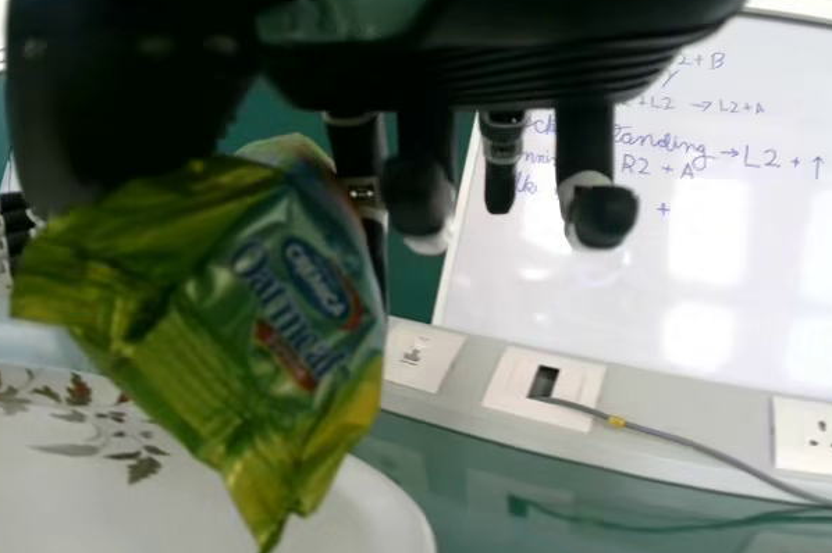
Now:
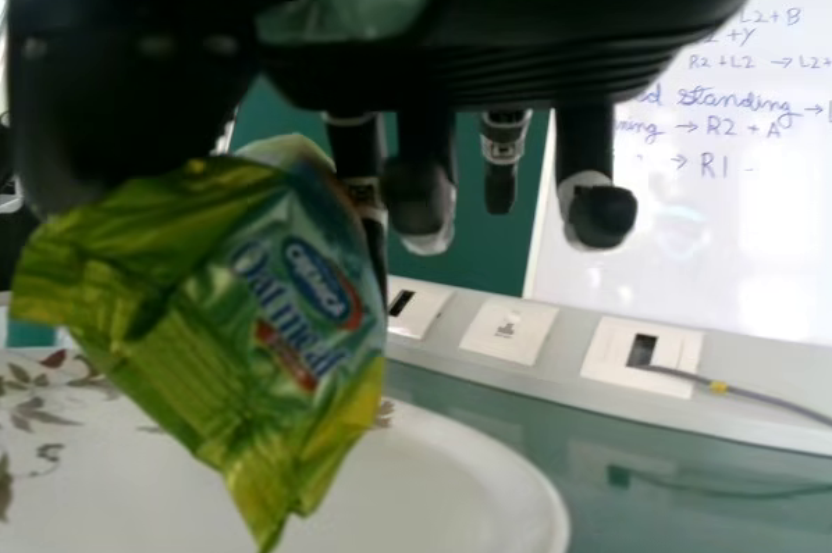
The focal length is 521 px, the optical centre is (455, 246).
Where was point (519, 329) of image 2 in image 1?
[425, 357]
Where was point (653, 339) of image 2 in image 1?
[555, 371]
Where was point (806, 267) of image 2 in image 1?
[711, 306]
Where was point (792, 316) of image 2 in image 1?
[695, 353]
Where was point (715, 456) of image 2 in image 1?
[609, 490]
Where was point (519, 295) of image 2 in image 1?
[429, 321]
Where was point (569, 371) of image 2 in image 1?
[471, 400]
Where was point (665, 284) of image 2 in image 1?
[571, 317]
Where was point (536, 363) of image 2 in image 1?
[439, 391]
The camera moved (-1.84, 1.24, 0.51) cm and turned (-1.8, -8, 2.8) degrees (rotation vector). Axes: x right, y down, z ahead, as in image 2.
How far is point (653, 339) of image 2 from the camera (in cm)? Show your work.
Same point in image 1: (555, 371)
Lens distortion: too large to triangulate
Depth: about 50.7 cm
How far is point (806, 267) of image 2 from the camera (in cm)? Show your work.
Same point in image 1: (711, 306)
Lens distortion: too large to triangulate
Depth: about 47.9 cm
